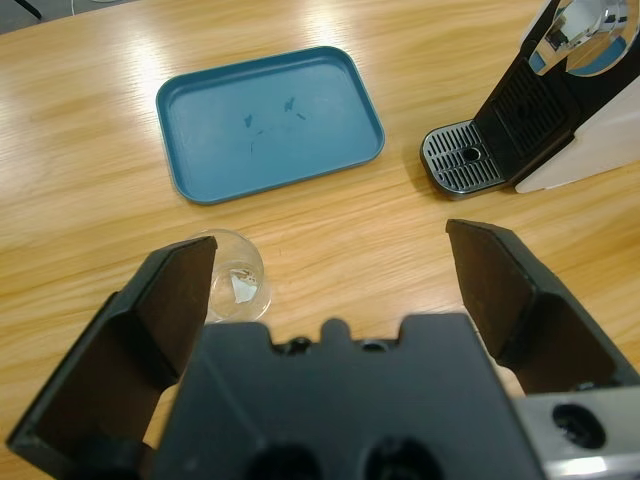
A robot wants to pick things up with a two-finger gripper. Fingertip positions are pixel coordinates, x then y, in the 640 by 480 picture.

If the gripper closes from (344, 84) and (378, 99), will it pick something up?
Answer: No

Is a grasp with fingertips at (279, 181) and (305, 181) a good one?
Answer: No

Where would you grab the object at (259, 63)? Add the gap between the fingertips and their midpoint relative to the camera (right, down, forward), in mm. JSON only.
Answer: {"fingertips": [[288, 171], [296, 192]], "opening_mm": 28, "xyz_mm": [-38, -86, 328]}

